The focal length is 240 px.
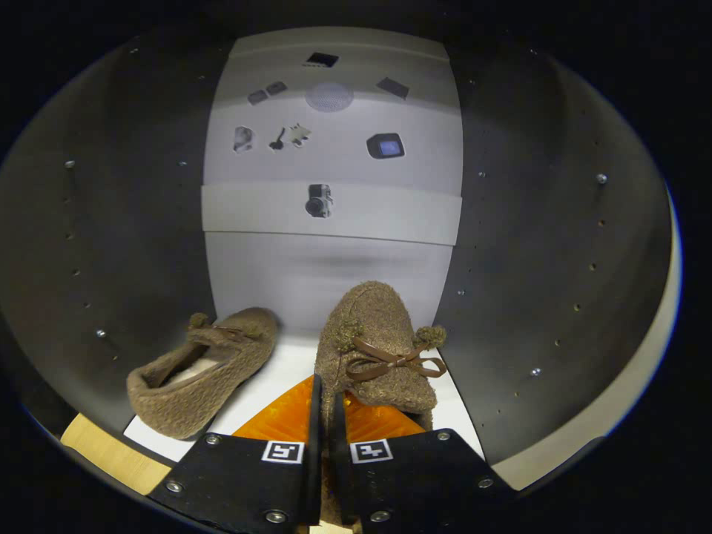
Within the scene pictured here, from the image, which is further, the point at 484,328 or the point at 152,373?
the point at 484,328

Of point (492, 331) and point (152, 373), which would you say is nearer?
point (152, 373)

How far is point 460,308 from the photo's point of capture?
0.875 ft

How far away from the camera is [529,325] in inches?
5.63

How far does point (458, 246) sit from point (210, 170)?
13.36 inches

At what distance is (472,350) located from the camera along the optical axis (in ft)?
0.727

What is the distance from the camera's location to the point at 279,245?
293 mm

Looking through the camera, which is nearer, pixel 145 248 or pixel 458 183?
pixel 145 248

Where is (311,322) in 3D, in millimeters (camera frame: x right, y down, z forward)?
(-61, 91, 331)

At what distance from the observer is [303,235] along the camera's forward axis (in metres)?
0.291

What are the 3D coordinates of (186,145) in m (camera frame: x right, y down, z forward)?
(-0.194, -0.172, 0.203)

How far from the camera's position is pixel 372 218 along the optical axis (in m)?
0.289

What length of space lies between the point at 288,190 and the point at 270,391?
10.42 inches

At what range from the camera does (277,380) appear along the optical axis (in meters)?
0.230

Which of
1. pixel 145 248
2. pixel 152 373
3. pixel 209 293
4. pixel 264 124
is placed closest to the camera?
pixel 152 373

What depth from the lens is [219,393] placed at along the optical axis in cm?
15.2

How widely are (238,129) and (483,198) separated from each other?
31.2cm

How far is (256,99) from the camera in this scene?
9.07 inches

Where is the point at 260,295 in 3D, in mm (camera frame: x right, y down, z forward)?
(-130, 45, 313)

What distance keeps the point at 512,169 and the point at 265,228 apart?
284 mm

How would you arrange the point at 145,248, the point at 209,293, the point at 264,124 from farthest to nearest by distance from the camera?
the point at 209,293 → the point at 264,124 → the point at 145,248

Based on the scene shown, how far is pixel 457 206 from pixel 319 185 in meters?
0.174

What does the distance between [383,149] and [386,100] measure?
0.088 meters
